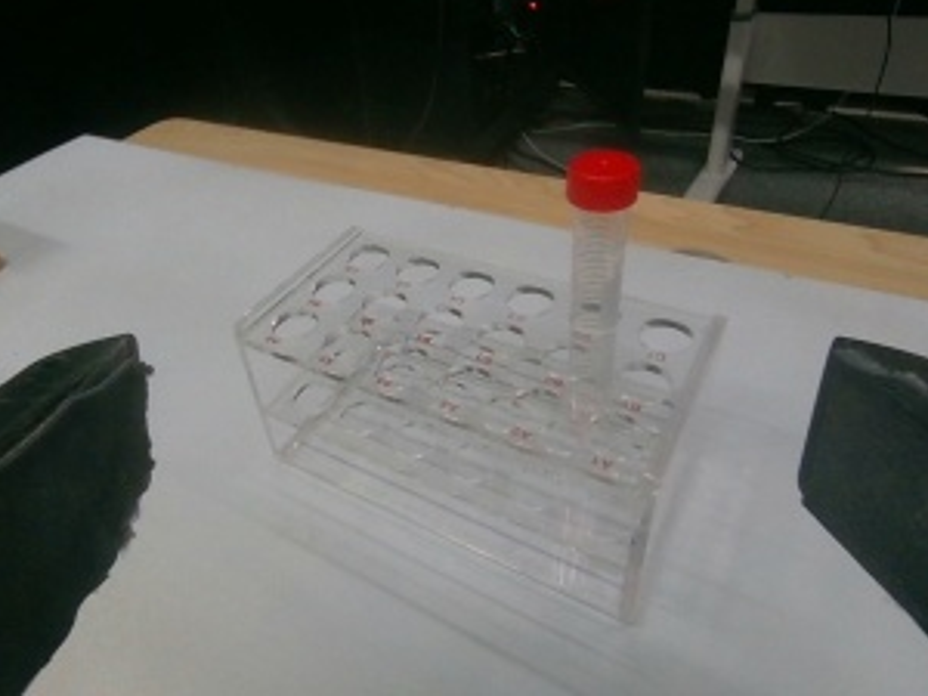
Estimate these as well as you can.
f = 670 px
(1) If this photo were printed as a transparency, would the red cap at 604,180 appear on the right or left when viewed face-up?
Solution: right
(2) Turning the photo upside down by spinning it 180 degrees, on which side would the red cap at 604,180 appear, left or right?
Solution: left
